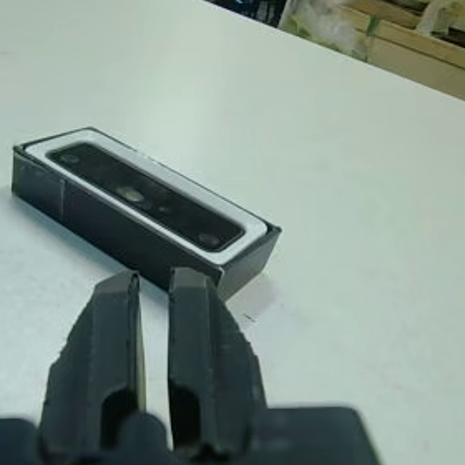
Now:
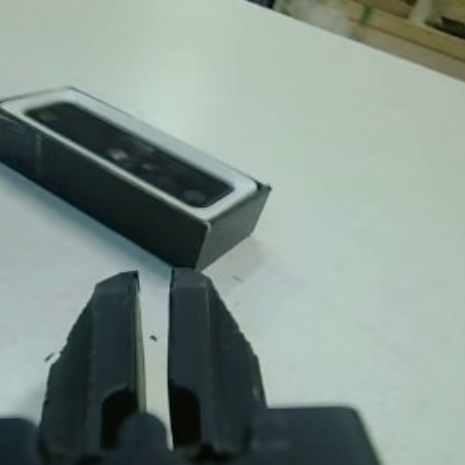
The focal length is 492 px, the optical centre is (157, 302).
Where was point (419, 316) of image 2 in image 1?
[423, 353]
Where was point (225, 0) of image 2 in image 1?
[230, 19]
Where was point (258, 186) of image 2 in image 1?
[268, 228]
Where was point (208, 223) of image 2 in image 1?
[222, 268]
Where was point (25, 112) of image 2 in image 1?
[48, 154]
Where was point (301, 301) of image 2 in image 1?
[310, 340]
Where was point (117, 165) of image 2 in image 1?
[134, 208]
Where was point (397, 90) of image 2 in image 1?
[403, 113]
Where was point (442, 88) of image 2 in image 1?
[447, 110]
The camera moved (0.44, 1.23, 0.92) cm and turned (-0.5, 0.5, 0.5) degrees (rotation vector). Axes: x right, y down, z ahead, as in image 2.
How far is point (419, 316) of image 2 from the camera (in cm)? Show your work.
In image 1: (423, 353)
Lens distortion: small
Without the rotation = (423, 353) rotated by (0.5, -0.5, -0.5) degrees = (418, 346)
Disparity in y = 346 - 316 = 30 px
Pixels from centre = 346 - 302 = 44 px
Depth = (focal length * move down - pixels from centre * move ahead) / disparity = (492 * 1.23 - 44 * 0.92) / 30 = (605.16 - 40.48) / 30 = 564.68 / 30 = 18.8 cm
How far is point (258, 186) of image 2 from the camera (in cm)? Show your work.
In image 1: (268, 228)
Lens distortion: small
Without the rotation = (268, 228) rotated by (0.5, -0.5, -0.5) degrees = (263, 223)
Disparity in y = 223 - 186 = 37 px
Pixels from centre = 223 - 302 = -79 px
Depth = (focal length * move down - pixels from centre * move ahead) / disparity = (492 * 1.23 - (-79) * 0.92) / 37 = (605.16 - (-72.68)) / 37 = 677.84 / 37 = 18.3 cm
